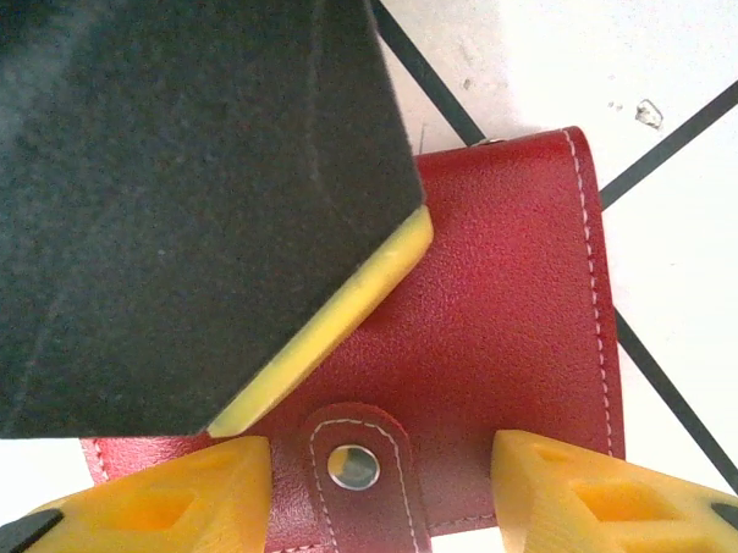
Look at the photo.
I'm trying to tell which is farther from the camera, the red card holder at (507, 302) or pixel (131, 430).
the red card holder at (507, 302)
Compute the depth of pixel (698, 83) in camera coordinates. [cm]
9.5 centimetres
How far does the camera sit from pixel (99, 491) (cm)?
6.9 centimetres
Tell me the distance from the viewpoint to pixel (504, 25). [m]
0.093 metres
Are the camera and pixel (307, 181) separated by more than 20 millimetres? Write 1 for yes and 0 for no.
1
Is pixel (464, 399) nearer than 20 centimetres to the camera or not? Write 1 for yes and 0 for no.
1
